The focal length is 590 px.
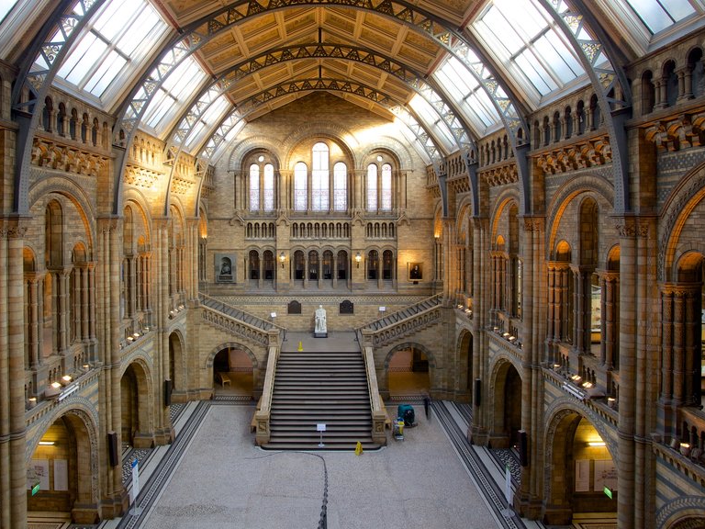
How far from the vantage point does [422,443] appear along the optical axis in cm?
2668

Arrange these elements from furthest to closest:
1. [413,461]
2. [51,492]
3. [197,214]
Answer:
[197,214]
[413,461]
[51,492]

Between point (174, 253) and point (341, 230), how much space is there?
1245 centimetres

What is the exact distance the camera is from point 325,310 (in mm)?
38274

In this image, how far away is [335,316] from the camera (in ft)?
126

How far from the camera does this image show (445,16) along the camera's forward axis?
1933 cm

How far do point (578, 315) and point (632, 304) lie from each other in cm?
406

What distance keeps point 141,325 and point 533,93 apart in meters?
17.6

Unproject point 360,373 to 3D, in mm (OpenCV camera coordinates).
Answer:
(380, 5676, 30981)

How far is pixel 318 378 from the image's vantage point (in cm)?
3046

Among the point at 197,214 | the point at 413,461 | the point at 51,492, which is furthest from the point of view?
the point at 197,214

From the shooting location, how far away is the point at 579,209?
58.6 ft

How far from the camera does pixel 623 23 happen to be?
13431 millimetres

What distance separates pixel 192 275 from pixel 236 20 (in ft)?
54.3

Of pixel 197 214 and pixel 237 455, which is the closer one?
pixel 237 455

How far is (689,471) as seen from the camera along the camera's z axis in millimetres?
12280

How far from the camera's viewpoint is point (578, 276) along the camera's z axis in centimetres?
1811

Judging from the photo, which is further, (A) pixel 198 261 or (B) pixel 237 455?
(A) pixel 198 261

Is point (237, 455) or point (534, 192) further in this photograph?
point (237, 455)

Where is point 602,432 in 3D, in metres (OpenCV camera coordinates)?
(6.46, 4.34, 15.76)

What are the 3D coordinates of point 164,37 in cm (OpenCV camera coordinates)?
(-606, -733, 1879)

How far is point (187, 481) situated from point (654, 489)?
51.5ft

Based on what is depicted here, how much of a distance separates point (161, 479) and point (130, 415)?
15.1 ft
